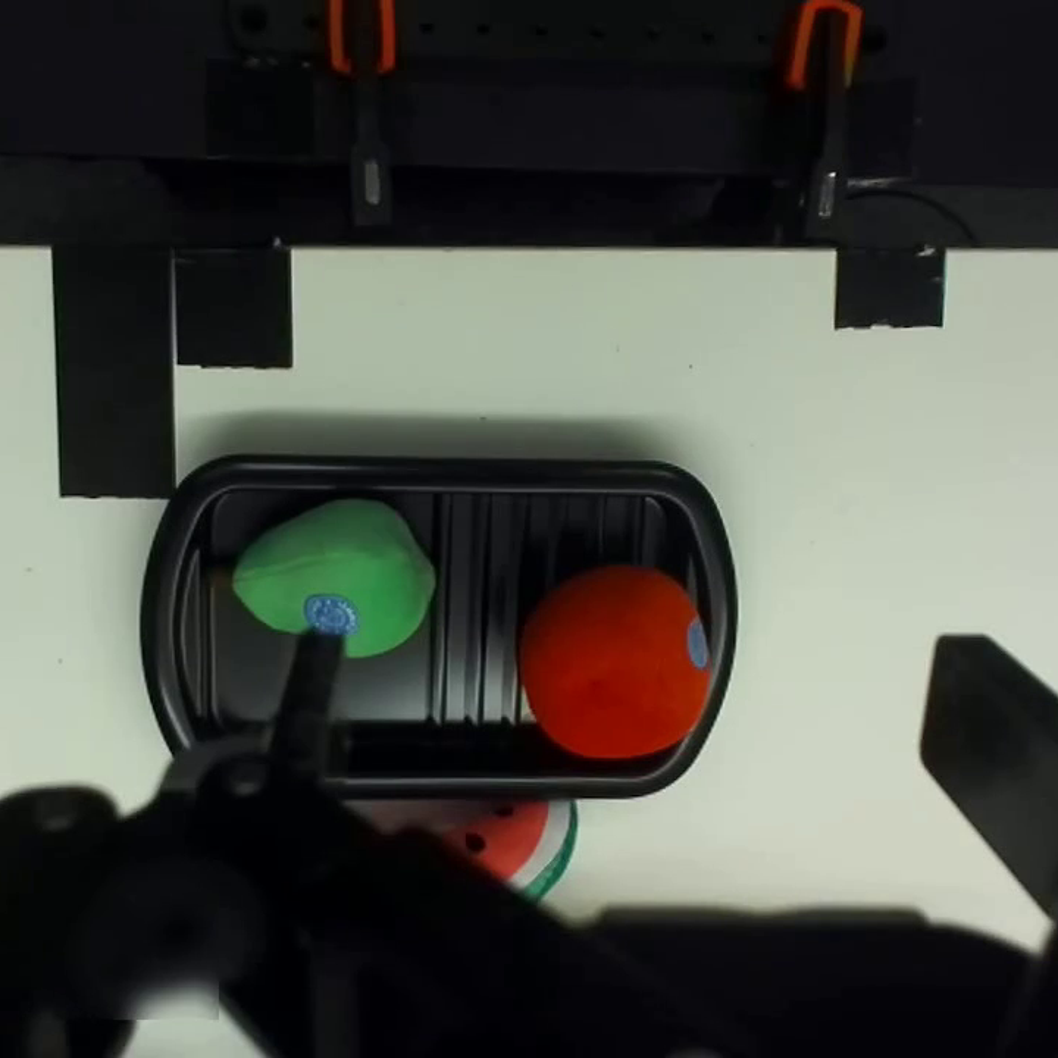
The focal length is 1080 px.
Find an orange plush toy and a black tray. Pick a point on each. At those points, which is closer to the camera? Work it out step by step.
Orange plush toy: at (612, 656), depth ≈ 42.3 cm
Black tray: at (519, 523), depth ≈ 48.4 cm
Depths: 42.3 < 48.4
Closer to the camera: orange plush toy
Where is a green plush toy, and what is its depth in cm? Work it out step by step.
Position in the image: (337, 567)
Edge pixels: (271, 626), (413, 538)
Size in the image = √((413 − 271)² + (626 − 538)²) = 167 px
Actual size ≈ 7.2 cm
Depth = focal length × actual size / size in the image = 1080 × 7.2 / 167 = 46.6 cm
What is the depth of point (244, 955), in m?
0.117
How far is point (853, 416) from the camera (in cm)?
49.1
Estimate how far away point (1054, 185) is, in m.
0.522
